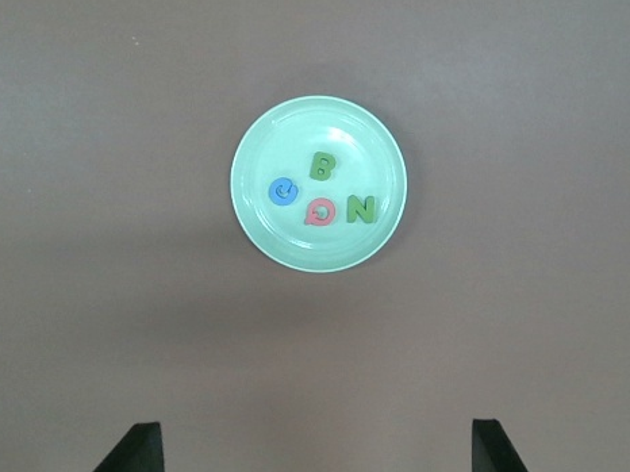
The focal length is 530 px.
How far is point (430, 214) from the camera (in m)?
0.61
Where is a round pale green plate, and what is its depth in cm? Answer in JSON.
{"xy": [317, 168], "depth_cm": 60.6}
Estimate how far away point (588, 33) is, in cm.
57.5
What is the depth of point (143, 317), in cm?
64.8
